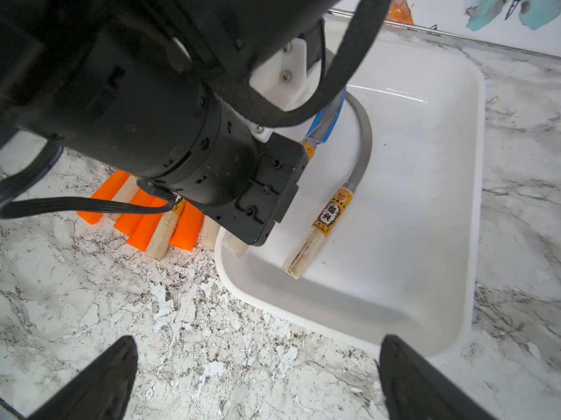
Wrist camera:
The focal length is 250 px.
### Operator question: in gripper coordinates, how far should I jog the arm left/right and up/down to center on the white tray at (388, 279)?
Right: 16.4 centimetres, then down: 12.0 centimetres.

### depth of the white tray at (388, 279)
30.5 centimetres.

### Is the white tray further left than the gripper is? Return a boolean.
False

